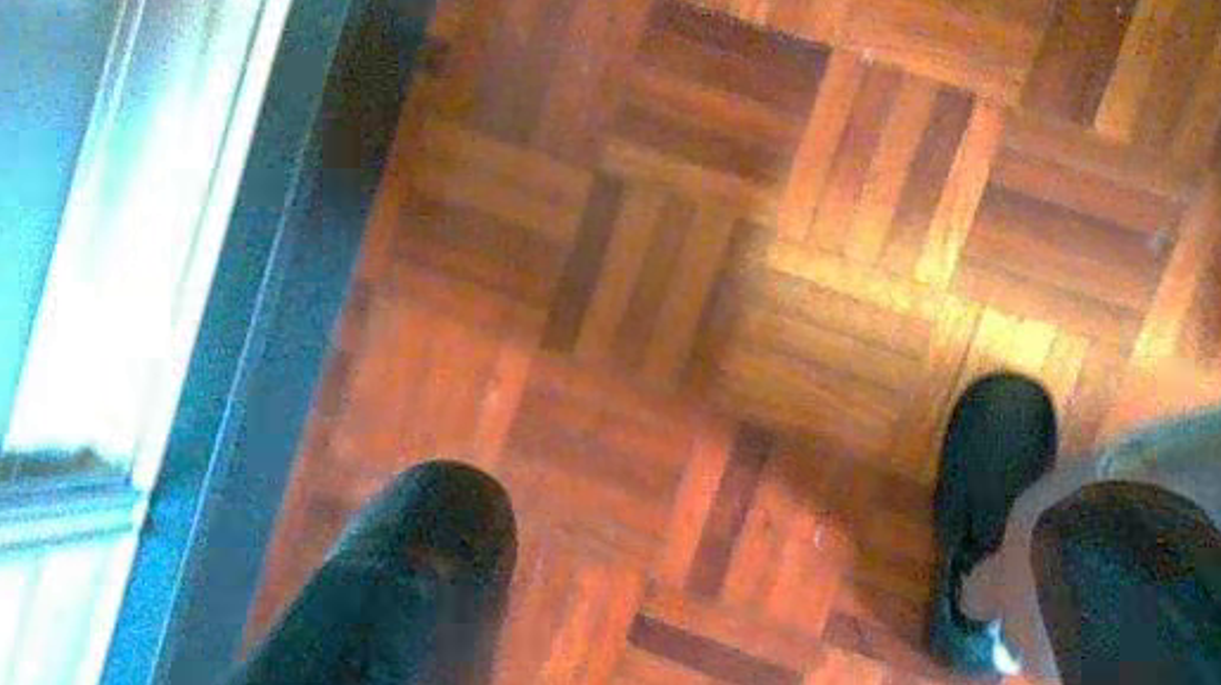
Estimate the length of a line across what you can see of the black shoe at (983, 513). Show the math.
Actual span ≈ 19.5 cm
Endpoints: (948, 661), (1017, 375)
Span in pixels = √((1017 − 948)² + (661 − 375)²) = 294 px
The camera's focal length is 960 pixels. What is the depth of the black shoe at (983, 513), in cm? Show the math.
Depth = focal length × actual span ÷ span in pixels = 960 × 19.5 ÷ 294 = 63.7 cm
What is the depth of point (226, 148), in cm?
56.6
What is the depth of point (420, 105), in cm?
66.4
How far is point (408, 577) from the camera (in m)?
0.075
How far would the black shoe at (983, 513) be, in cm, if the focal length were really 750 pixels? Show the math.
Depth = focal length × actual span ÷ span in pixels = 750 × 19.5 ÷ 294 = 49.7 cm
